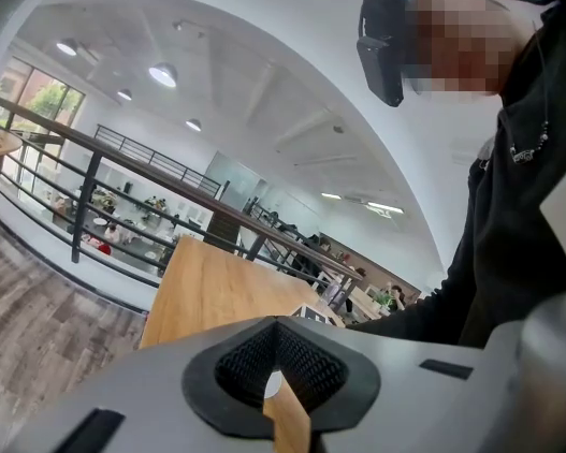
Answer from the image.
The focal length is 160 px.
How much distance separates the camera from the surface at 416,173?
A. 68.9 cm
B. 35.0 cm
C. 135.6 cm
C
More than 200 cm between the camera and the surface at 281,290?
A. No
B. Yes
A
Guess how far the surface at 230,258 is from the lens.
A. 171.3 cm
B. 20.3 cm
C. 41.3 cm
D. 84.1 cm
D
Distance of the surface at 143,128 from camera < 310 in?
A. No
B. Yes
B
